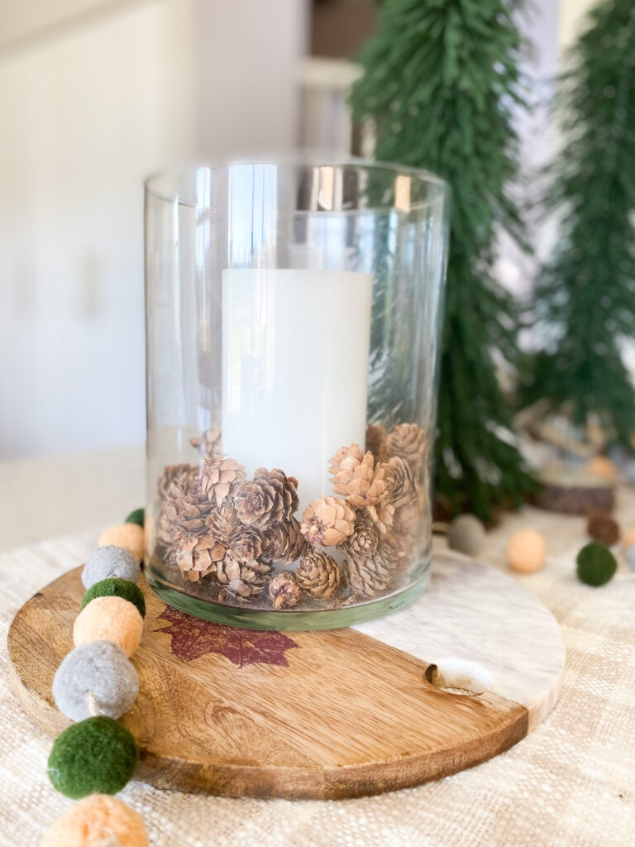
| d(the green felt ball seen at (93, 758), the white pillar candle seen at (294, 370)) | 20.1 centimeters |
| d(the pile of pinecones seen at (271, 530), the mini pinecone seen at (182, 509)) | 5.3 centimeters |
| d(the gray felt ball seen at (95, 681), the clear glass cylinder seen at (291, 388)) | 16.6 centimeters |
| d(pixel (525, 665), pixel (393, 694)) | 6.6 centimeters |
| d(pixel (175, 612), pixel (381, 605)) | 10.1 centimeters |
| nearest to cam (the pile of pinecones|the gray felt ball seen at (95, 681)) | the gray felt ball |
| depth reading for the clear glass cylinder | 47.7 centimeters |
